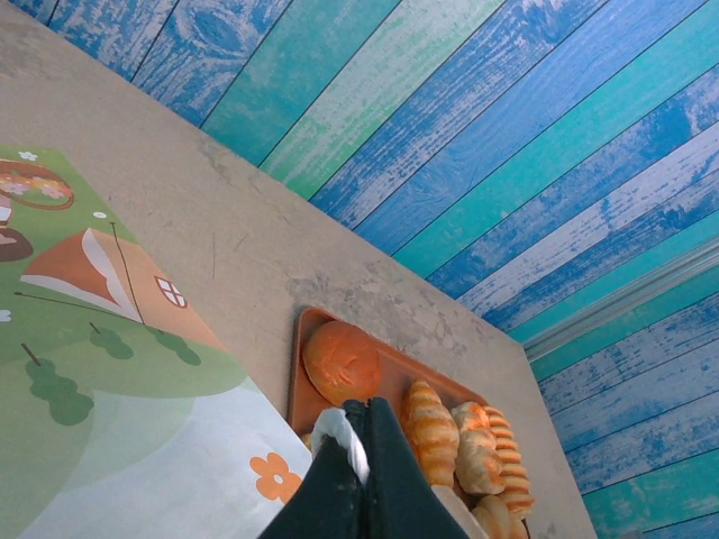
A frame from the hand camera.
Out of the spot at (174, 145) and the spot at (417, 357), which is closer in?
a) the spot at (174, 145)
b) the spot at (417, 357)
a
what depth is the spot at (564, 210) at
a) 0.338 m
b) 0.506 m
c) 0.225 m
d) 0.759 m
d
For my depth test, please say which of the spot at (309, 192) and the spot at (397, 408) is the farther object.
a) the spot at (309, 192)
b) the spot at (397, 408)
a
How far into the scene is the spot at (219, 236), counting from the camera?
a) 0.293 m
b) 0.483 m
b
How far from the camera would you say the spot at (293, 30) is?
a) 0.978 m
b) 0.525 m
c) 1.822 m
b
How far is the spot at (293, 30) from the spot at (564, 210)?
a) 0.527 m
b) 0.268 m
a
Say how far the spot at (219, 236) is from the spot at (174, 145).
a) 0.133 m
b) 0.209 m
a
